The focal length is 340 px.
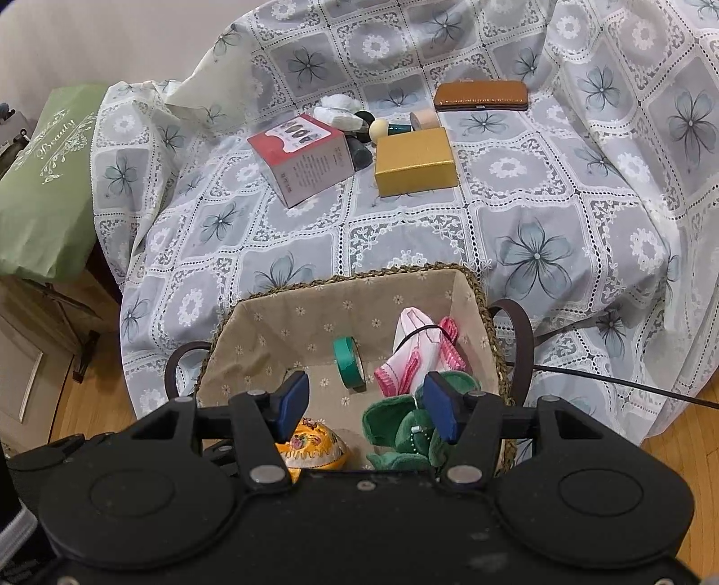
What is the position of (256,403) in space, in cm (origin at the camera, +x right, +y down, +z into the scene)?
(-3.5, 3.4, 10.1)

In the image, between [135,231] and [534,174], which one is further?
[135,231]

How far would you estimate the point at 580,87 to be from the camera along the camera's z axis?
1.020ft

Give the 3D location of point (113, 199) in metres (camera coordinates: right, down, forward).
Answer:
(-0.403, -0.158, 0.412)

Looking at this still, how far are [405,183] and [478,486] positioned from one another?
0.326 m

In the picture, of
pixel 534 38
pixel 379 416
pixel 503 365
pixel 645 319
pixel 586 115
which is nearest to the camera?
pixel 503 365

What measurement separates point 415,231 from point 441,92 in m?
0.335

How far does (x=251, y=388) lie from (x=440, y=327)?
0.185 m

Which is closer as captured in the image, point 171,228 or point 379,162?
point 379,162

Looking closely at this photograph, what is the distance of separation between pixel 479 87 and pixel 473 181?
256mm

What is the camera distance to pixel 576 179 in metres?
0.281

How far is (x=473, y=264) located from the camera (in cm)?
28.4

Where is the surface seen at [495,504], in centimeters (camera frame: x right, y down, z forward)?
(2.4, 3.8, 5.1)

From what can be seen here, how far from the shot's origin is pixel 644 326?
289 millimetres

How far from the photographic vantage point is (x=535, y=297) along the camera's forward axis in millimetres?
265

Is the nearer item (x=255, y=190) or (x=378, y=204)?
(x=378, y=204)

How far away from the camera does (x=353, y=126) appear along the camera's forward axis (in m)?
0.419

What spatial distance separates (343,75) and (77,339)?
1.699 m

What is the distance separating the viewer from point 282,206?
1.315 feet

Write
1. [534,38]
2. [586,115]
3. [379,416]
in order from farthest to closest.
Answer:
[534,38]
[586,115]
[379,416]

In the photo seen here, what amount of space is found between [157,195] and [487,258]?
0.520 m

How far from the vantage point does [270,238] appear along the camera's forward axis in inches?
14.57

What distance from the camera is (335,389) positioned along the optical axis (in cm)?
32.4
